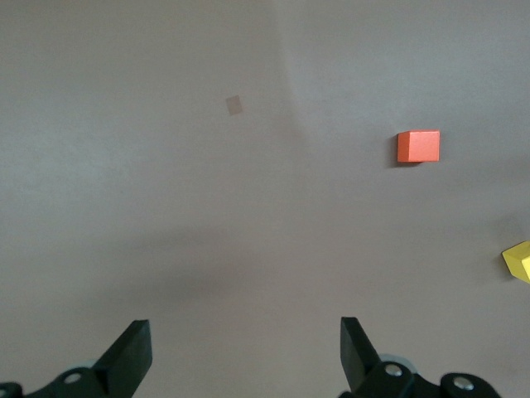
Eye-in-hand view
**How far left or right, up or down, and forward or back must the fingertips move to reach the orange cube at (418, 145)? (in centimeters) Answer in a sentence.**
The orange cube at (418, 145) is 24.8 cm to the right, 12.2 cm up and 35.1 cm forward.

